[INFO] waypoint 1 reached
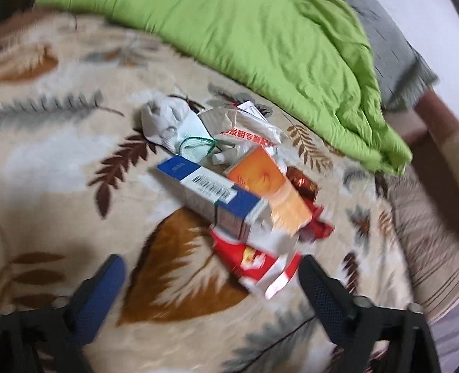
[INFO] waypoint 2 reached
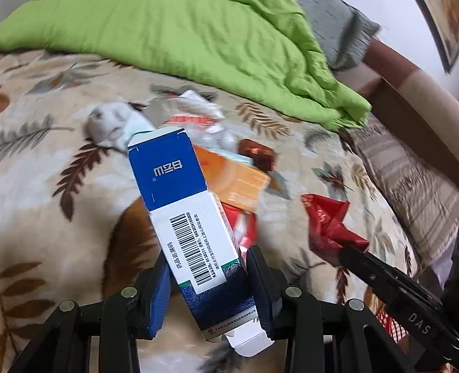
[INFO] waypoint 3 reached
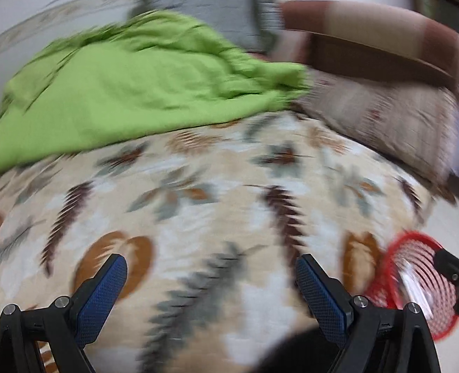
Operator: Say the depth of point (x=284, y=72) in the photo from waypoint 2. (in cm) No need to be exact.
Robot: 64
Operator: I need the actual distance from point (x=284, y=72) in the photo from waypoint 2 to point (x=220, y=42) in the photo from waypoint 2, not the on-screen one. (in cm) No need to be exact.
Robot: 25
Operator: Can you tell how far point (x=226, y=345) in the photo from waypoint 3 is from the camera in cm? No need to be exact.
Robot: 18
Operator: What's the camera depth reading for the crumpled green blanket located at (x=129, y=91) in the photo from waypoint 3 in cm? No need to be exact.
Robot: 57
